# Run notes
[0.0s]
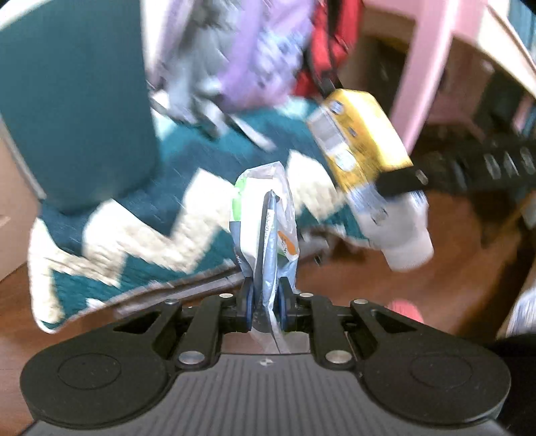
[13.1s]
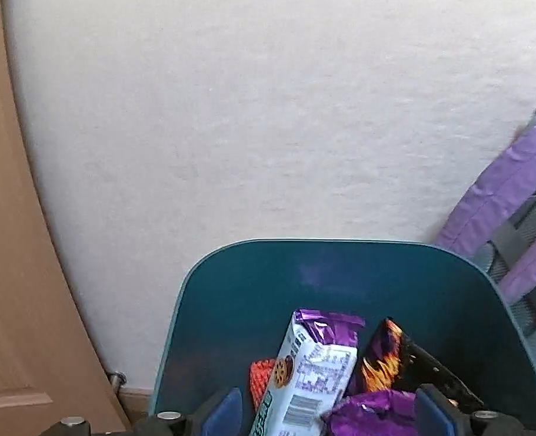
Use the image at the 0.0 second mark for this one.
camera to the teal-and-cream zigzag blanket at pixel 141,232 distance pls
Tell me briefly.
Somewhere near 31.6 centimetres.
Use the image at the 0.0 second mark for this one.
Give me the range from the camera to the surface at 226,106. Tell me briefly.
The depth is 42.1 centimetres.
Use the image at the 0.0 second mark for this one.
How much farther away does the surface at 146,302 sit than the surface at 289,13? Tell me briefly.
About 16.6 centimetres further away.
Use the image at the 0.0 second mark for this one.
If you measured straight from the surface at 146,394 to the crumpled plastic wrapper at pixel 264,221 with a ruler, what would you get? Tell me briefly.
It comes to 8.5 centimetres.
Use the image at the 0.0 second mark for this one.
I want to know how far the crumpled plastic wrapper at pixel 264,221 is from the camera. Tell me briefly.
It's about 11.3 centimetres away.
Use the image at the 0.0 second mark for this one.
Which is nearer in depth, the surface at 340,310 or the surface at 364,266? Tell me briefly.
I'd say the surface at 340,310.
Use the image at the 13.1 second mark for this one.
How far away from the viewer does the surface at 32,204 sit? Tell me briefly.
I'd say 55.0 centimetres.
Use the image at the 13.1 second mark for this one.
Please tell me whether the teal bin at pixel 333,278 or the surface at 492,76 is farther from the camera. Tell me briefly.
The surface at 492,76 lies farther out.
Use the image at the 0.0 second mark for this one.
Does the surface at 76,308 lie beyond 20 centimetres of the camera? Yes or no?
yes
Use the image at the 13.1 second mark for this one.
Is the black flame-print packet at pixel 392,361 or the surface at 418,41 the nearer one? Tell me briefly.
That would be the black flame-print packet at pixel 392,361.
